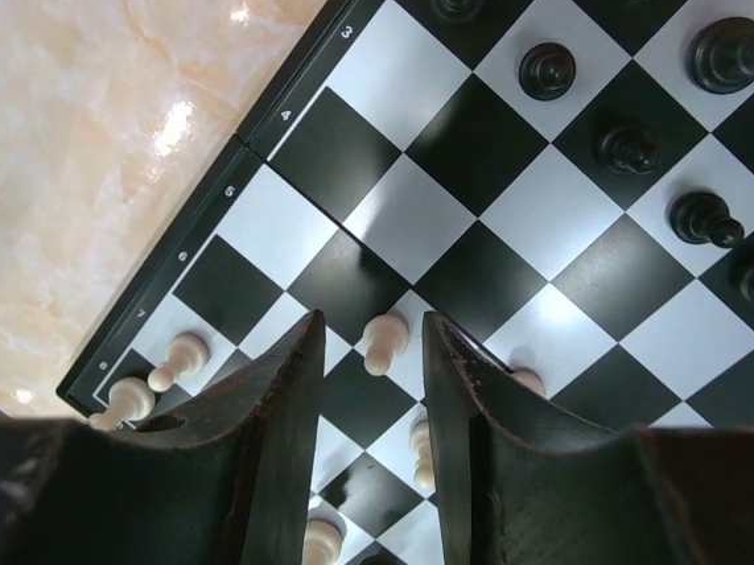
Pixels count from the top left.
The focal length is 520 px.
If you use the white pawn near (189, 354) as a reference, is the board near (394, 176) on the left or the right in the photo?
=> Right
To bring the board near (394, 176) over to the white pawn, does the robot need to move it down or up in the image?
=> Down
